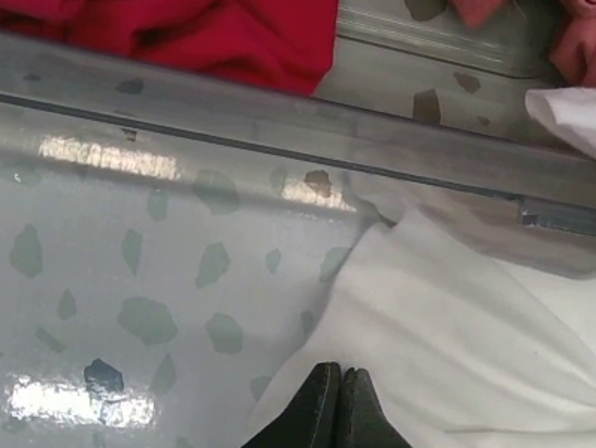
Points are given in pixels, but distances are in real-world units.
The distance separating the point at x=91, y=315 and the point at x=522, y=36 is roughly 18.6 centimeters.
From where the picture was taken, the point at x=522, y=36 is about 21.9 centimeters away.
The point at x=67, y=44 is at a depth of 12.3 centimeters.
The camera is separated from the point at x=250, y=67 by 16.2 centimeters.
